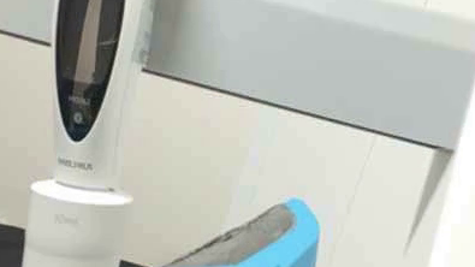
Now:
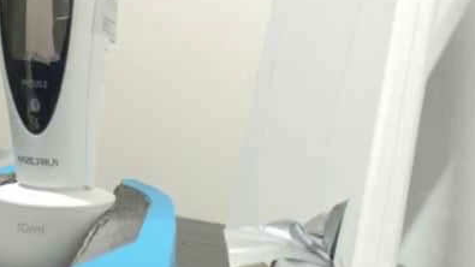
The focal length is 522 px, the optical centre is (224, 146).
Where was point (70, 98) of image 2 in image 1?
moved
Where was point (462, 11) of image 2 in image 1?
out of view
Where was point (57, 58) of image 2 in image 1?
moved
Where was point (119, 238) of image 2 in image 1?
on the gripper
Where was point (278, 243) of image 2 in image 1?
out of view
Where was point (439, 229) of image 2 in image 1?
out of view
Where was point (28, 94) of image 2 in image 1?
on the gripper
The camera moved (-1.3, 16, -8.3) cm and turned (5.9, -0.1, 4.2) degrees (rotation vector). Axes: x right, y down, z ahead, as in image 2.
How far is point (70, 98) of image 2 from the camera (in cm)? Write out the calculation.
In image 1: it moved, so can't triangulate
Estimated depth ≈ 10.6 cm
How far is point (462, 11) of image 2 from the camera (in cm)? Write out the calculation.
In image 1: out of view, so can't triangulate
Estimated depth ≈ 34.2 cm
